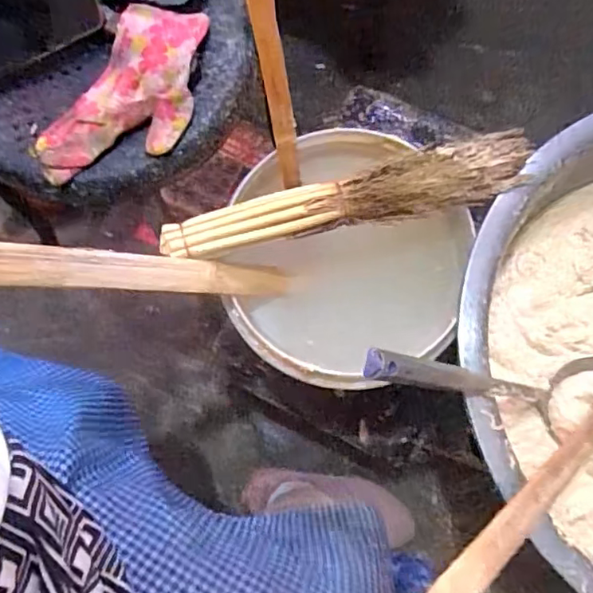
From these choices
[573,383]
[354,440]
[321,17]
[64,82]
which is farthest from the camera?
[321,17]

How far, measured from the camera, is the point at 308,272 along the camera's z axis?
64.4cm

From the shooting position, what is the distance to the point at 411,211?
0.530 meters

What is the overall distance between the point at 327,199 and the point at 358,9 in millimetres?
680

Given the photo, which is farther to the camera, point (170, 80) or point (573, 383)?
point (573, 383)

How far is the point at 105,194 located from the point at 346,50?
2.527 ft

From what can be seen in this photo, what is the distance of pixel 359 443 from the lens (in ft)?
2.456

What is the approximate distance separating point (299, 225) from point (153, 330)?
48.1cm

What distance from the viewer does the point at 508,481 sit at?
0.497 metres

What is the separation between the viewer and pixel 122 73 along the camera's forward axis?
19.52 inches

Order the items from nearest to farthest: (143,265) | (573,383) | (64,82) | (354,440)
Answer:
(143,265) → (64,82) → (573,383) → (354,440)

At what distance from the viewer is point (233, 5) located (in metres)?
0.512

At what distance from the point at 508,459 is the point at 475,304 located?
0.143 metres

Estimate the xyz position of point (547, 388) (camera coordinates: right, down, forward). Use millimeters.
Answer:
(266, 98, 600)

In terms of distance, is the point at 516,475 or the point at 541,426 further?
the point at 541,426

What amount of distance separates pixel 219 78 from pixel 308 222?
0.149 m

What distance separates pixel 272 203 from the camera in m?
0.515

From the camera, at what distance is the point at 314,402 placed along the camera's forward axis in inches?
29.72

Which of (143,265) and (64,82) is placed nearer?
(143,265)

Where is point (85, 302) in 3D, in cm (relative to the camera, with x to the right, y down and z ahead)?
(-34.8, 1.0, 93.7)

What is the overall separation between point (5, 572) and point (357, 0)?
1.050 metres

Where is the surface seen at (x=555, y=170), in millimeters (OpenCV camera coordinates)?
(257, -125, 564)

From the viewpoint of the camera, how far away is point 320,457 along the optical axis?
33.83 inches
